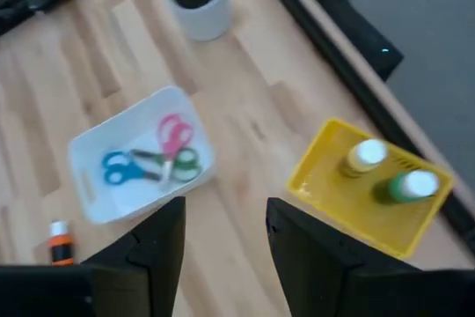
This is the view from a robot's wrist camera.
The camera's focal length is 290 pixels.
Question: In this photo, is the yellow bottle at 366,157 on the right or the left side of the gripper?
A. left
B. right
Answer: B.

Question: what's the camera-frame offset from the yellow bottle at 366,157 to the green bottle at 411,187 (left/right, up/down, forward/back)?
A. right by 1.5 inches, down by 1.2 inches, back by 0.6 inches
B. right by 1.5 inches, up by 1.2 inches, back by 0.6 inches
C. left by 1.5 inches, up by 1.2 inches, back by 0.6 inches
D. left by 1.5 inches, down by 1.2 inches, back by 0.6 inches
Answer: A.

